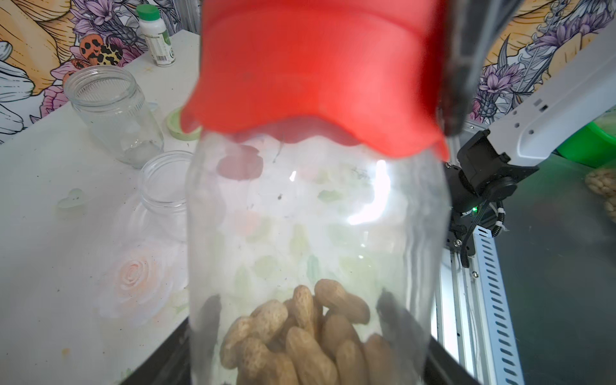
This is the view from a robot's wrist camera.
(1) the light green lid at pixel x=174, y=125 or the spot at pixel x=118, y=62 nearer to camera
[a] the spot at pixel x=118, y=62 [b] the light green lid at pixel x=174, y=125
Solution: [b] the light green lid at pixel x=174, y=125
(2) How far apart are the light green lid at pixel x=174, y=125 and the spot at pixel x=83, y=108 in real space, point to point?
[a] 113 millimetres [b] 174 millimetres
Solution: [b] 174 millimetres
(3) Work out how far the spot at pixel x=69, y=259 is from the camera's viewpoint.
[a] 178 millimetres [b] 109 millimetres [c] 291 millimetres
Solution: [c] 291 millimetres
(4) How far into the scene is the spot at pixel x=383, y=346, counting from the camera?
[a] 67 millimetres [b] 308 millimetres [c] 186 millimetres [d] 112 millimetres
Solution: [a] 67 millimetres
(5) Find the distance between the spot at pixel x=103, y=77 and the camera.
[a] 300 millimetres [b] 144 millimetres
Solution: [a] 300 millimetres
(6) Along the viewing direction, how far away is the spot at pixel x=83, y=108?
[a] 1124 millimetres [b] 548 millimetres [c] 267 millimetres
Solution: [c] 267 millimetres
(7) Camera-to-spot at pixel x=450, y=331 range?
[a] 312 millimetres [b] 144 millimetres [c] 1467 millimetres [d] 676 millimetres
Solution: [a] 312 millimetres
